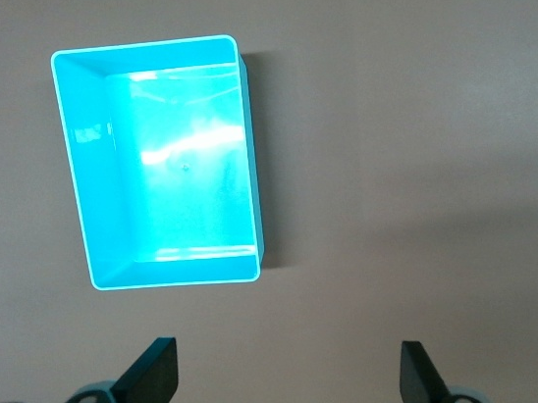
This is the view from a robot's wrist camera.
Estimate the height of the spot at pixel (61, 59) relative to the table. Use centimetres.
8.9
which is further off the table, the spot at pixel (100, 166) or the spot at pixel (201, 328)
spot at pixel (100, 166)
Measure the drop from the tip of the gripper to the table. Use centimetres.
44.5
